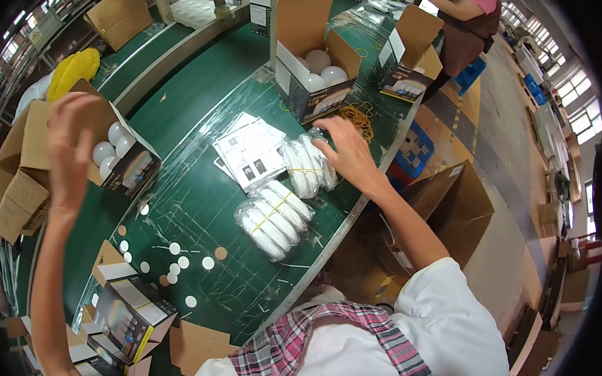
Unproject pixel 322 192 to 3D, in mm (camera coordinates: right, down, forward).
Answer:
(47, 10, 459)

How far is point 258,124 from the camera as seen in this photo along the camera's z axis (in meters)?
0.430

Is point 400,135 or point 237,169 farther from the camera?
point 400,135

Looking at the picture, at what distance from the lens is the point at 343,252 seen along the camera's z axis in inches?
43.42

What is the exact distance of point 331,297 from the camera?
477mm

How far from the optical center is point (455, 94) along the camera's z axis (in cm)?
152.6

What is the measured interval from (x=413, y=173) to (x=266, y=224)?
25.92 inches

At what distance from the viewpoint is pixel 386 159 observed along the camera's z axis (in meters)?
0.484

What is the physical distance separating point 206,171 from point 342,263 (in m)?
0.922

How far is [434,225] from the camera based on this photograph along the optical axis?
0.930 m

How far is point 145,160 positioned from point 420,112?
1.706 meters

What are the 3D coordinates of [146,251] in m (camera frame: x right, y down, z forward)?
(-0.339, 0.140, 0.364)

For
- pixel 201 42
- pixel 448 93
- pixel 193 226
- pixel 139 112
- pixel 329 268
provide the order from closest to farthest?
pixel 193 226 < pixel 139 112 < pixel 201 42 < pixel 329 268 < pixel 448 93

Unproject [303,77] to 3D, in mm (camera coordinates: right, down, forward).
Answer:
(8, -195, 341)

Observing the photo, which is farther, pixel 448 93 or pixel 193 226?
pixel 448 93

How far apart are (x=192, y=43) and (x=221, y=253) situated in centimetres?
59.1

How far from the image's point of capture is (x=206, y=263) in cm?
38.1

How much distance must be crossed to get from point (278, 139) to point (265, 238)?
0.211 meters

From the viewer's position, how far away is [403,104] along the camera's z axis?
54.5cm

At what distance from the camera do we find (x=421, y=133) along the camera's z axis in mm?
842

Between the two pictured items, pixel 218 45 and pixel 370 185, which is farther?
pixel 218 45

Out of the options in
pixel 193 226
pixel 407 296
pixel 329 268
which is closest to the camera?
pixel 407 296

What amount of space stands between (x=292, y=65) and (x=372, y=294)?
123.1 centimetres
